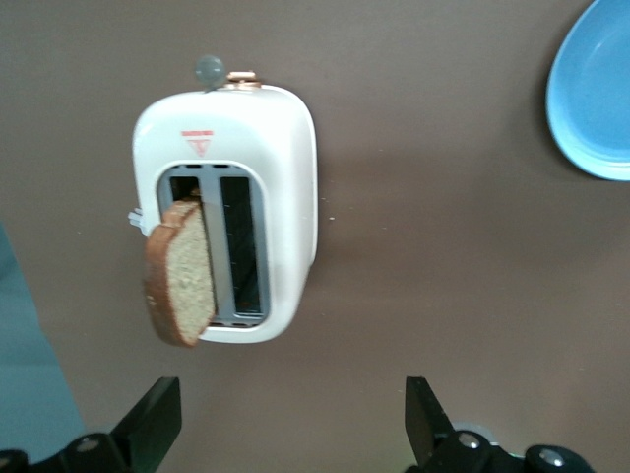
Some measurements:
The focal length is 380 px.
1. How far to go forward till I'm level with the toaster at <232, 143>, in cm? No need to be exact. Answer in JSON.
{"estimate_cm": 13}
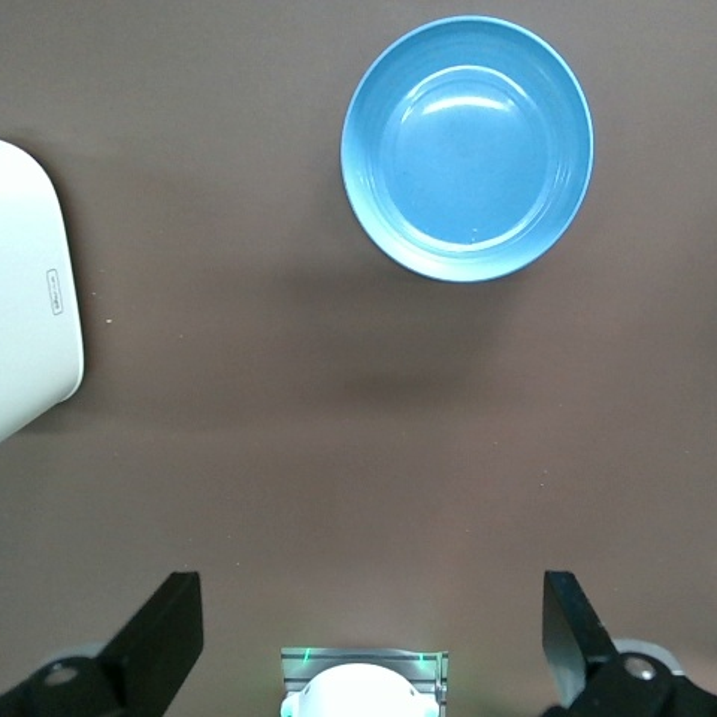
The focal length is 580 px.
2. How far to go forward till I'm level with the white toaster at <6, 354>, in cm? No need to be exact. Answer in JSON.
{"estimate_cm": 26}
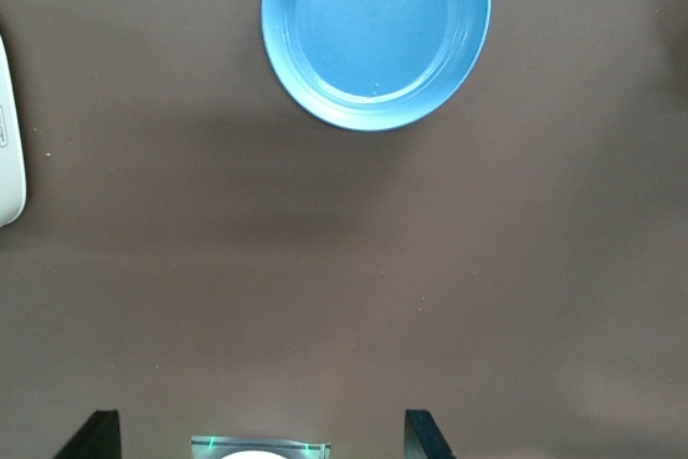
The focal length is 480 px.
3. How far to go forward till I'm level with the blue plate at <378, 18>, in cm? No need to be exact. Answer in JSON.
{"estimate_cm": 29}
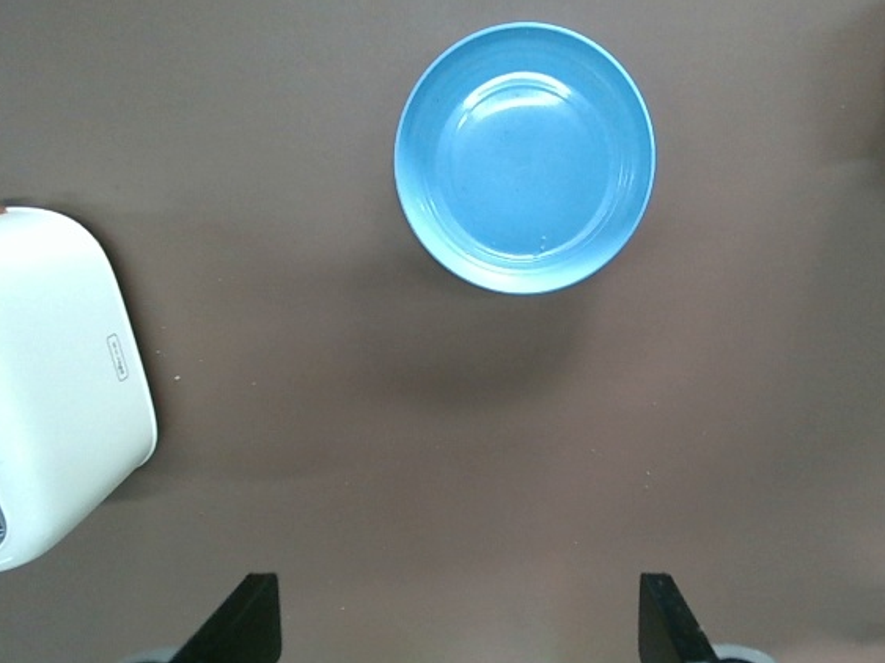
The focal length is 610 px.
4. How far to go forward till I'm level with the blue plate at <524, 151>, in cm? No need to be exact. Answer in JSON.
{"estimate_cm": 33}
